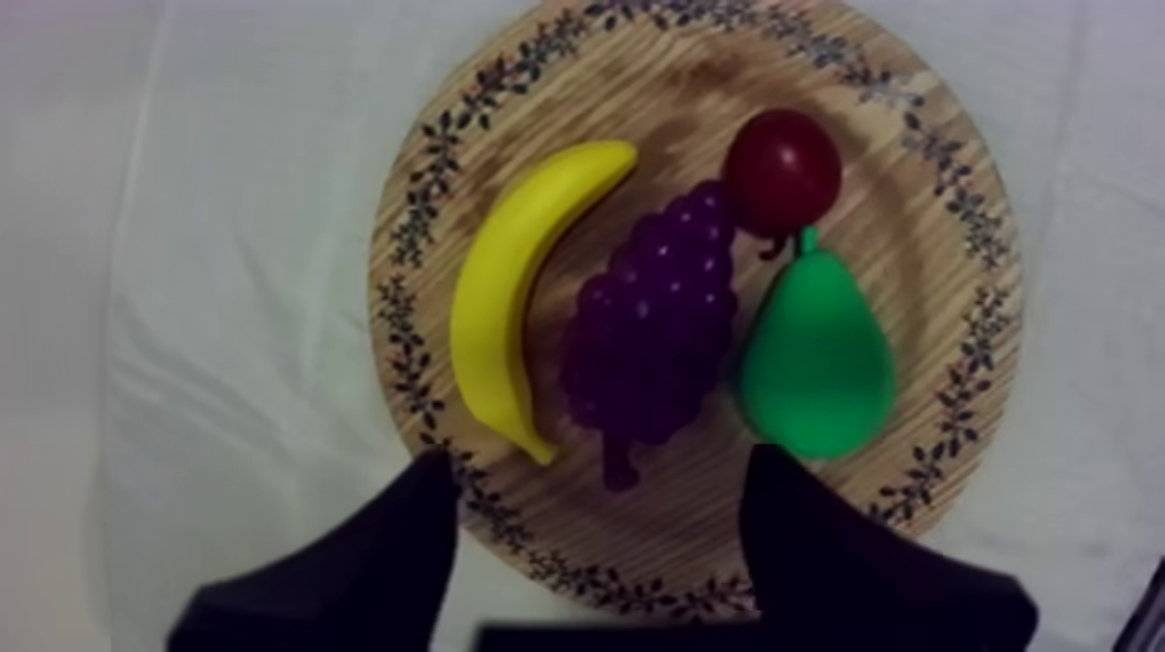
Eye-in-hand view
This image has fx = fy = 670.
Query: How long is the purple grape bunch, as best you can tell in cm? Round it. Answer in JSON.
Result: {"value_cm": 14}
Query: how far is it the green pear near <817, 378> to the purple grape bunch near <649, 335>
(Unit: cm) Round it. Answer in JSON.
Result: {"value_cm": 7}
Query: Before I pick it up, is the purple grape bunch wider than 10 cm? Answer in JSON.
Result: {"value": false}
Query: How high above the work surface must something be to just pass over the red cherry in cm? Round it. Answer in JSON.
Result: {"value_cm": 5}
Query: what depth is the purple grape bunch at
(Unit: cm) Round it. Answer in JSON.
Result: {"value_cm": 27}
